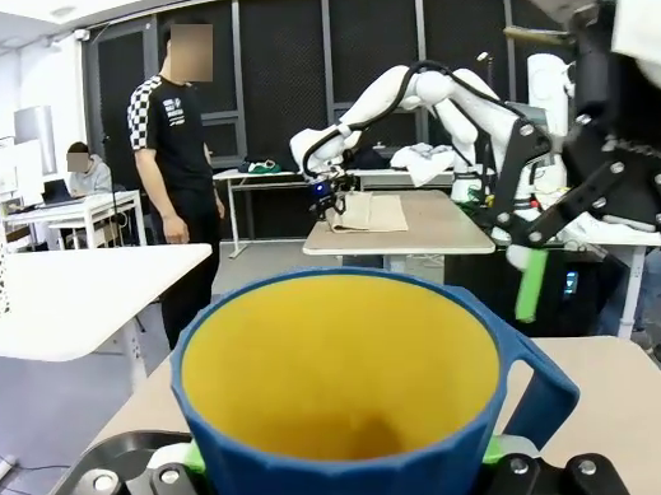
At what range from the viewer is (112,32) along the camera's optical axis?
4.352 m

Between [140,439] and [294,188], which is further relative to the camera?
[294,188]

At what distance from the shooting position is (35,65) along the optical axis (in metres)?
4.318

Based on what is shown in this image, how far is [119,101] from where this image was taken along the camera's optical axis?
453.7 cm

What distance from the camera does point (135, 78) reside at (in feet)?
14.677

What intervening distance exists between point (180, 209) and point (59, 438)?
3.633ft

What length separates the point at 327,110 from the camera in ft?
13.962

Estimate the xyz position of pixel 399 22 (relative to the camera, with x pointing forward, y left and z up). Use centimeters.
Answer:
(400.1, -63.9, 215.5)

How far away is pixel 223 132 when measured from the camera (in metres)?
4.355

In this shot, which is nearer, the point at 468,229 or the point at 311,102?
the point at 468,229

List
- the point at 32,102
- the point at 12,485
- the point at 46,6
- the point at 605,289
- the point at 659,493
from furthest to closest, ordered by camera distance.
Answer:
the point at 32,102 → the point at 46,6 → the point at 605,289 → the point at 12,485 → the point at 659,493

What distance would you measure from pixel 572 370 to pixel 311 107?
13.436 ft

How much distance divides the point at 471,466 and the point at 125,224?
4.039 metres

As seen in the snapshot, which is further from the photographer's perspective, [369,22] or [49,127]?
[49,127]

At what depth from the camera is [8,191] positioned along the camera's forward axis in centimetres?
312.7

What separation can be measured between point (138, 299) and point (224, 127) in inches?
152.00

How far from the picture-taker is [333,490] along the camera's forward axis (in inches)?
2.73

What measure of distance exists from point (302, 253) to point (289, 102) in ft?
4.816

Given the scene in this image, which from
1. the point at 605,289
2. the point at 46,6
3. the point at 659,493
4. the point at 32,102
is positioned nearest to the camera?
the point at 659,493

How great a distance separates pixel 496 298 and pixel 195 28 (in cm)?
171.4

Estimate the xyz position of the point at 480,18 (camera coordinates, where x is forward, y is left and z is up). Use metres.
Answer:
(3.933, -1.434, 2.246)

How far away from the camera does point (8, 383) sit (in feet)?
6.419

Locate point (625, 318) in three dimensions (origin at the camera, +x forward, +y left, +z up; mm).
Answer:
(1476, -1116, -254)
